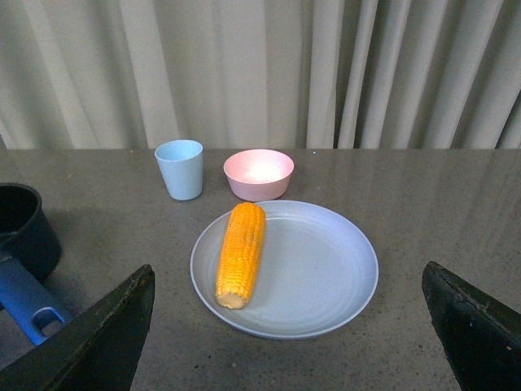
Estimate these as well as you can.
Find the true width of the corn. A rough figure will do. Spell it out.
forty-eight millimetres
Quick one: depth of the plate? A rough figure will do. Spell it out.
four hundred eight millimetres
